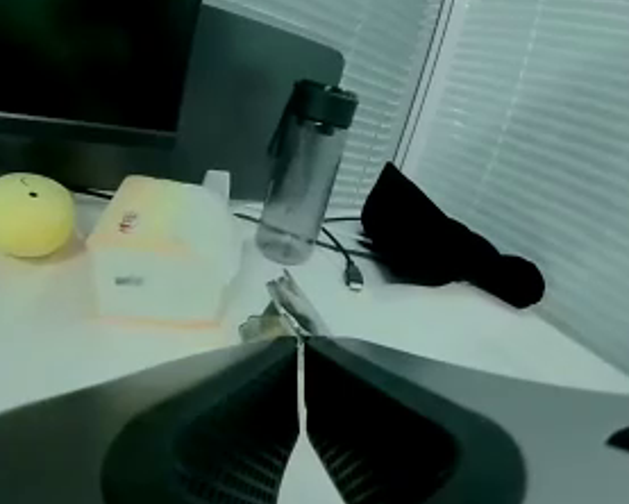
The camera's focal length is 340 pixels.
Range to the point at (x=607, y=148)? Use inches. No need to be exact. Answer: approximately 15 inches
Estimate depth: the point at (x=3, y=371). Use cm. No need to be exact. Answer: approximately 16 centimetres
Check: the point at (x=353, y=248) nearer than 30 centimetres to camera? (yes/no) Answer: no
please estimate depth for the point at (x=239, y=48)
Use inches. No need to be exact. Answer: approximately 14 inches
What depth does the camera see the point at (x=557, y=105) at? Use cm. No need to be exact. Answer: approximately 43 centimetres
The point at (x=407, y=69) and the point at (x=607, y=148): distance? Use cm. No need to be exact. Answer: approximately 36 centimetres
